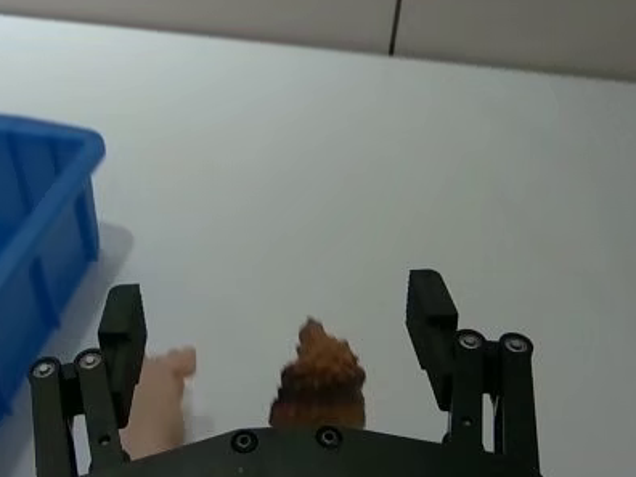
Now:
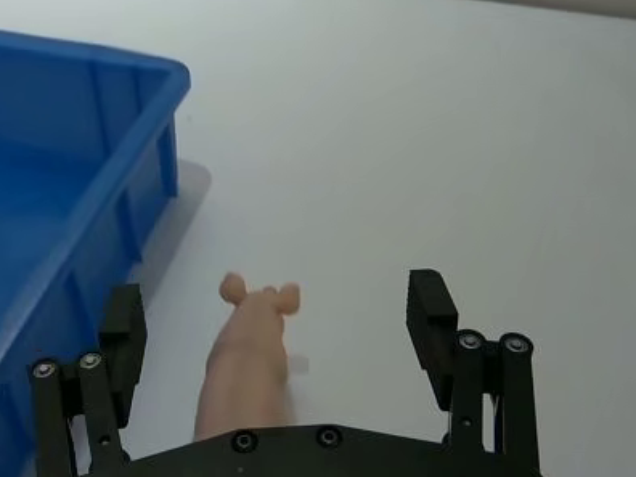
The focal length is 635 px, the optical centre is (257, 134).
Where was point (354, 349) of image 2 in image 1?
[264, 403]
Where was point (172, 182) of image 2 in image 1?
[93, 246]
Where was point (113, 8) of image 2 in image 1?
[45, 75]
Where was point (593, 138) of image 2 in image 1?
[499, 187]
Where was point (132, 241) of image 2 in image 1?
[49, 307]
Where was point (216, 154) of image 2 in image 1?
[139, 216]
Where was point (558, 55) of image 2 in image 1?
[468, 108]
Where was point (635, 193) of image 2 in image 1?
[535, 237]
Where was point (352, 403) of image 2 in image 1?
hidden
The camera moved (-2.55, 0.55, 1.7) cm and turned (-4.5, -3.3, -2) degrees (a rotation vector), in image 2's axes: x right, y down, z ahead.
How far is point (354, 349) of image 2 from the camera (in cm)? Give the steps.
Same point in image 1: (264, 403)
Lens distortion: small
Corrected for the turn = (264, 403) rotated by (4.5, 3.3, 2) degrees = (292, 347)
Disparity in x = 292 - 354 = -62 px
Pixels from centre = 292 - 257 = 35 px
Depth = (focal length · move right - pixels from centre · move ahead) / disparity = (635 · (-2.55) - 35 · 1.7) / (-62) = (-1619.25 - 59.5) / (-62) = -1678.75 / (-62) = 27.1 cm
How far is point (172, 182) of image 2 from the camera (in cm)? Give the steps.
Same point in image 1: (93, 246)
Lens distortion: small
Corrected for the turn = (93, 246) rotated by (4.5, 3.3, 2) degrees = (130, 189)
Disparity in x = 130 - 172 = -42 px
Pixels from centre = 130 - 257 = -127 px
Depth = (focal length · move right - pixels from centre · move ahead) / disparity = (635 · (-2.55) - (-127) · 1.7) / (-42) = (-1619.25 - (-215.9)) / (-42) = -1403.35 / (-42) = 33.4 cm
